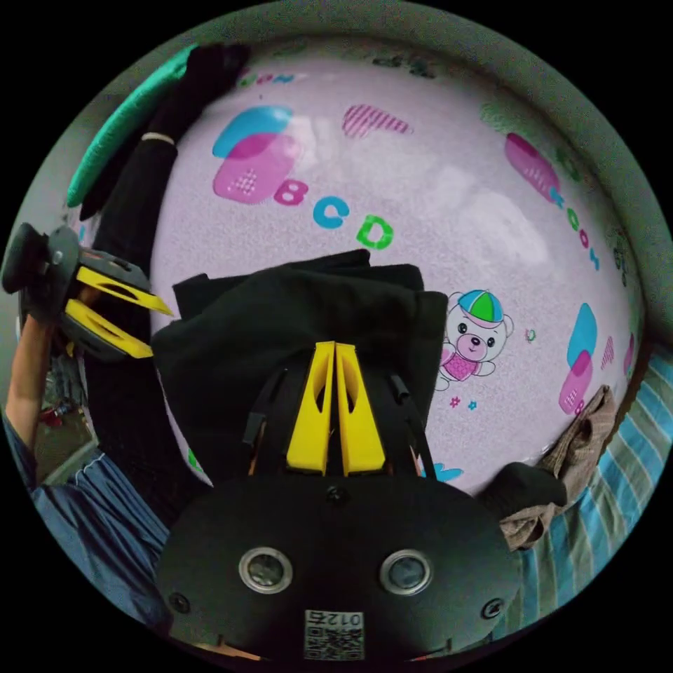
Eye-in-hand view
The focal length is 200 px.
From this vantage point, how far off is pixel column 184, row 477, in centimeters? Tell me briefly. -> Measured from the camera, pixel column 184, row 477 is 30.9 cm away.
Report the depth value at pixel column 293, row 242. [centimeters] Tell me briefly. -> Pixel column 293, row 242 lies at roughly 20.5 cm from the camera.
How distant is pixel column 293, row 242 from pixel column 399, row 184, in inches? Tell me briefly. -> The distance separating pixel column 399, row 184 and pixel column 293, row 242 is roughly 5.6 in.
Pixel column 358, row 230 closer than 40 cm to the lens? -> Yes.
